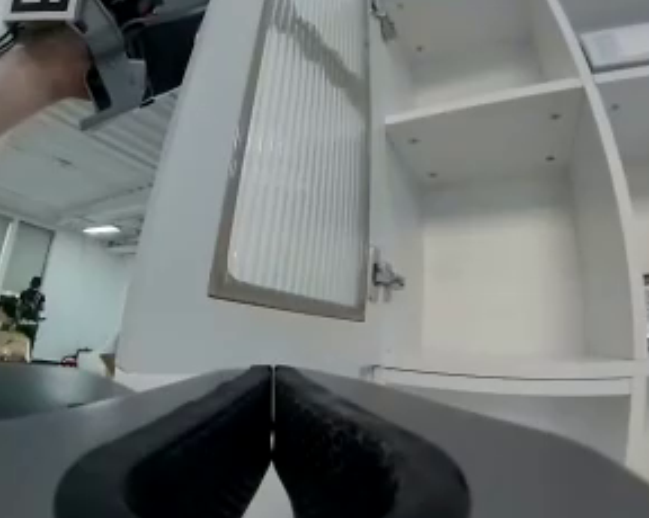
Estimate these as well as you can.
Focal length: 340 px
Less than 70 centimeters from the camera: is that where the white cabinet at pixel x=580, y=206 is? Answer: Yep.
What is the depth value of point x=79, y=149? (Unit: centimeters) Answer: It's roughly 242.7 centimeters from the lens.
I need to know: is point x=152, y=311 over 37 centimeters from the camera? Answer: Nope.
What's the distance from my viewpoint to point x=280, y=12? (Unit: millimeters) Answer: Approximately 264 millimeters.
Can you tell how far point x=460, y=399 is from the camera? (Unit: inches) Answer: The depth is 21.4 inches.
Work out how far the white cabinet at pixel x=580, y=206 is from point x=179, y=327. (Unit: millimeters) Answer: Roughly 559 millimeters.
